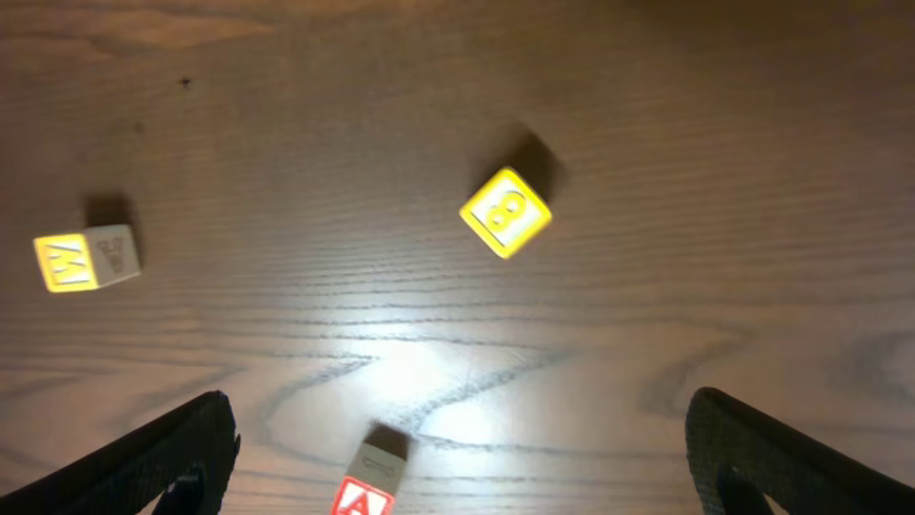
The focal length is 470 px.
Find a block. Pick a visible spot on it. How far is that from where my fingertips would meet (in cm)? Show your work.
Where the fingertips would meet: pixel (452, 426), depth: about 9.5 cm
Block: pixel (87, 259), depth: about 23.8 cm
Ahead = object depth - fingertip depth = 23.8 - 9.5 = 14.3 cm
Right of the fingertips: about -18.9 cm
Down from the fingertips: about -3.3 cm
Total distance = sqrt(ahead^2 + right^2 + down^2) = sqrt(14.3^2 + (-18.9)^2 + (-3.3)^2) = 23.9 cm
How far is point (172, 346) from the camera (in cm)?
28.1
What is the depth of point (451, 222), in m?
0.240
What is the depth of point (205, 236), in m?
0.261
